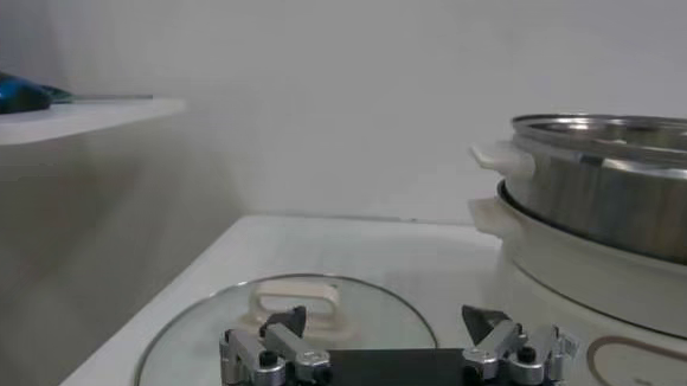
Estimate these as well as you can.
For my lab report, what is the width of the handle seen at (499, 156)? About 2.1 in across.
